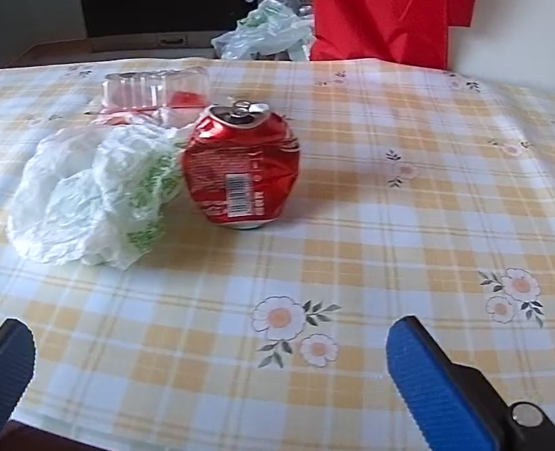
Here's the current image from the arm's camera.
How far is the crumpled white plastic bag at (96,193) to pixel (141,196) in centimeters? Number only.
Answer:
3.7
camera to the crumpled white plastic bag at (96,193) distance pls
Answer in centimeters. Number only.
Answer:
32.8
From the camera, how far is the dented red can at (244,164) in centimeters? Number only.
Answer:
36.9
